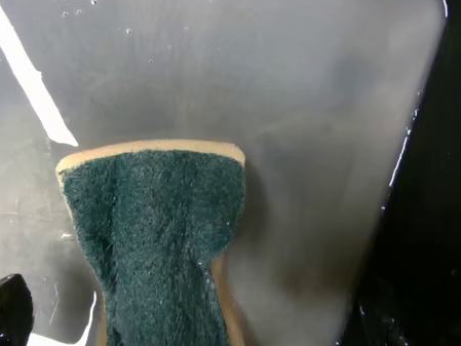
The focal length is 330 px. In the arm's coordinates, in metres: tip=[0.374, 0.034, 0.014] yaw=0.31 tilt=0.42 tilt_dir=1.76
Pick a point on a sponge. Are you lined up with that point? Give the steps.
Sponge: at (155, 244)
Going straight down, the gripper lands at: (193, 292)
Offset right in the image ≈ -0.010 m
Offset up in the image ≈ 0.016 m
Image right, in the arm's axes = (cos(yaw), sin(yaw)) = (cos(0.31), sin(0.31)) = (0.952, 0.305)
Image up, in the arm's axes = (-sin(yaw), cos(yaw)) = (-0.305, 0.952)
Move = offset right * image right + offset up * image up = -0.010 * (0.952, 0.305) + 0.016 * (-0.305, 0.952) = (-0.014, 0.012) m
Target = tip + move = (0.374, 0.034) + (-0.014, 0.012) = (0.360, 0.046) m
Length of the move = sqrt((-0.014)^2 + 0.012^2) = 0.018 m
Lined up (within 0.02 m)? 0.018 < 0.02, so yes
